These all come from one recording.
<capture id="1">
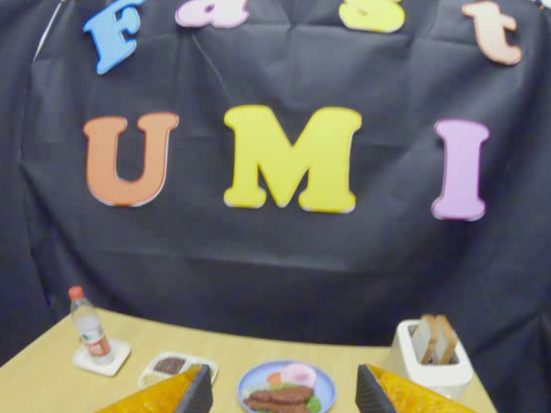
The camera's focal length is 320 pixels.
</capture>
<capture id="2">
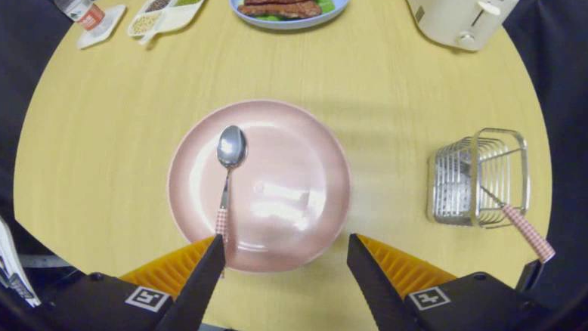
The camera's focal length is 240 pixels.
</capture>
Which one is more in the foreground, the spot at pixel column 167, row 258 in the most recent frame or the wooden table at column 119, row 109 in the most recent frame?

spot at pixel column 167, row 258 in the most recent frame

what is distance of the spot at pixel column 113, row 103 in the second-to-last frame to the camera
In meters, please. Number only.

0.836

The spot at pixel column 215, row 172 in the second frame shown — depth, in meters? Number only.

0.275

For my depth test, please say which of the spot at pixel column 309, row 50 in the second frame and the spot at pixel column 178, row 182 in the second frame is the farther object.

spot at pixel column 309, row 50 in the second frame

